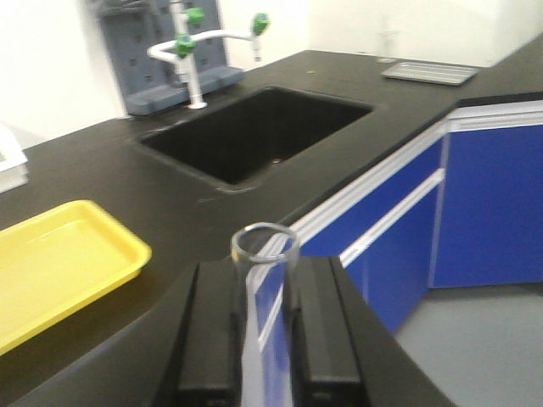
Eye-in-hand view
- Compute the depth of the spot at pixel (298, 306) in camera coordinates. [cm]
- About 9.5 cm
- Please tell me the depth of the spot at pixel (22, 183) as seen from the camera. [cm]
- About 91.8 cm
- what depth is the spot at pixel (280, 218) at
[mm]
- About 711 mm
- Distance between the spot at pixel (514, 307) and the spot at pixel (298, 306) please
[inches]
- About 65.6 in
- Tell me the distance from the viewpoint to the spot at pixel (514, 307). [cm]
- About 146.5 cm
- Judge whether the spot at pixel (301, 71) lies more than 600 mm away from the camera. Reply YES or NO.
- YES
